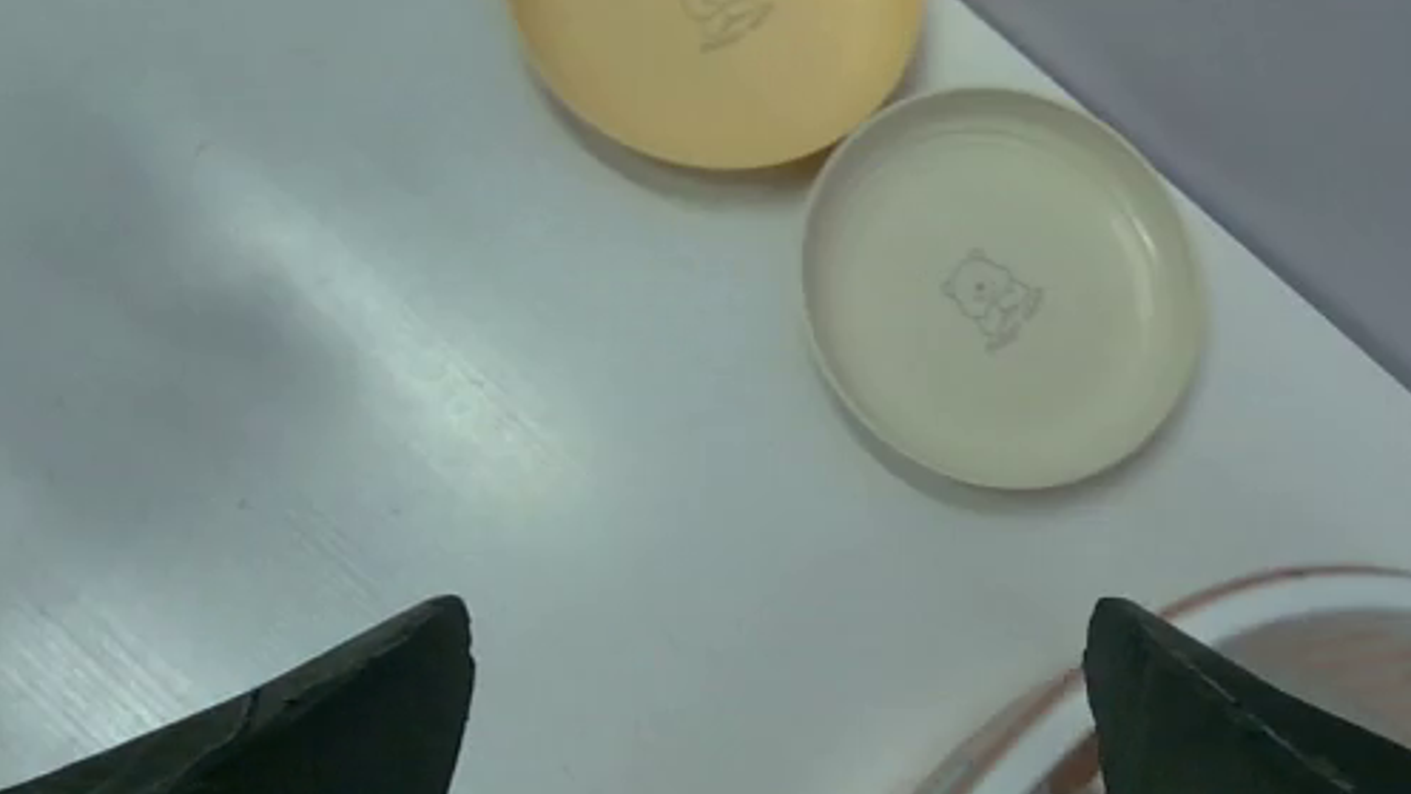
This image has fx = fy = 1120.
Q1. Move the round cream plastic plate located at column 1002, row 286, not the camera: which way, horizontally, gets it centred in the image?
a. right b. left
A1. b.

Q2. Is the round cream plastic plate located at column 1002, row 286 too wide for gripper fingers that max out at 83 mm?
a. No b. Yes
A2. b.

